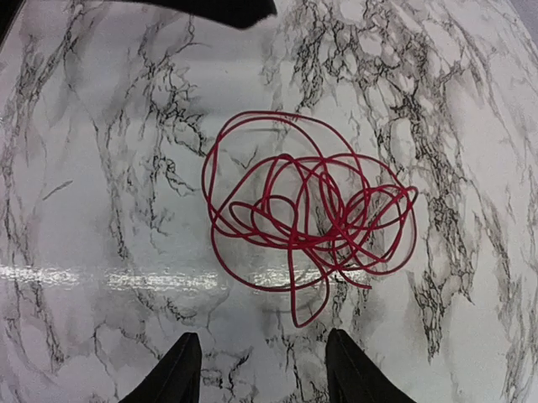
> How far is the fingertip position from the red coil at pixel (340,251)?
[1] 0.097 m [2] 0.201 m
1
